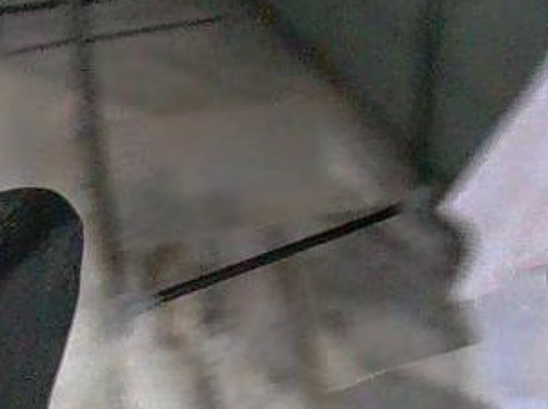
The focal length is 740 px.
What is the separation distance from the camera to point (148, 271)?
3.400ft

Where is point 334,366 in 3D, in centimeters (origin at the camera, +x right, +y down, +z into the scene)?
(7.9, 21.2, 97.9)

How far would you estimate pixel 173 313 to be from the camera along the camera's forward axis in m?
0.99

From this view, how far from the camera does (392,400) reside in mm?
958

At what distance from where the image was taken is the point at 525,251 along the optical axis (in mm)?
769

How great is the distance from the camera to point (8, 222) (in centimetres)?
8.7

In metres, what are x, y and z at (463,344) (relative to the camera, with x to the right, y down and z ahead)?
(0.267, 0.197, 1.047)

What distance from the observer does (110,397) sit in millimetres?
896

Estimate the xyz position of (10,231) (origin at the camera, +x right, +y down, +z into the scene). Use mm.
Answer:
(-30, 3, 84)

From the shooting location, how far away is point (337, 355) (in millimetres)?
994

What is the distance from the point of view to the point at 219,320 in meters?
1.00

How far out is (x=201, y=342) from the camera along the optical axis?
38.17 inches
